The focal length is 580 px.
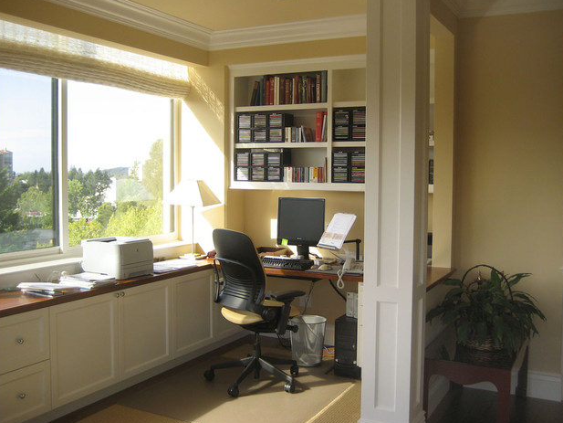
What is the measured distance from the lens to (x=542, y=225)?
12.6 feet

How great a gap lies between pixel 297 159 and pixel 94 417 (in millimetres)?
2560

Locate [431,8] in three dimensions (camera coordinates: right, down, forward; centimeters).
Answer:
(88, -119, 339)

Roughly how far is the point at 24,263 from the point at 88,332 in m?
0.66

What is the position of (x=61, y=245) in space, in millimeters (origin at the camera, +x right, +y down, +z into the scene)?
(-1499, 230, 3950)

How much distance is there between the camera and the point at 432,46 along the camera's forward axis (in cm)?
418

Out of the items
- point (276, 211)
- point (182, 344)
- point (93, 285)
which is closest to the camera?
point (93, 285)

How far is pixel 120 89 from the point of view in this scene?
4.46 metres

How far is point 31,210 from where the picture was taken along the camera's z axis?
375 cm

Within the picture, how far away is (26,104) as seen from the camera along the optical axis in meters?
3.70

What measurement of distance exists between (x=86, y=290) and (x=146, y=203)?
1418 millimetres

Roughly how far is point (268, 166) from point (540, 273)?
2.20 m

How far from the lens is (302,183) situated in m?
4.65

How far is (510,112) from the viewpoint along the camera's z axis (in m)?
3.90

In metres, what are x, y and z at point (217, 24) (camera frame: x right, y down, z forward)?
(-0.50, -1.46, 4.54)

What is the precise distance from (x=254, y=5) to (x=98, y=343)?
97.3 inches

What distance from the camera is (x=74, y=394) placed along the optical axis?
11.1ft

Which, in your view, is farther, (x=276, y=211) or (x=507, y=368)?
(x=276, y=211)

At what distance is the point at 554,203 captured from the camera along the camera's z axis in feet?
12.4

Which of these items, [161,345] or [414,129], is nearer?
[414,129]

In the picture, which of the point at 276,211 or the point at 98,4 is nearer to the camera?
the point at 98,4

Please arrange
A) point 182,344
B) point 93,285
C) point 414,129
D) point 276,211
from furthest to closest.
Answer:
point 276,211 > point 182,344 > point 93,285 > point 414,129

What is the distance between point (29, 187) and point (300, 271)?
1.91 meters
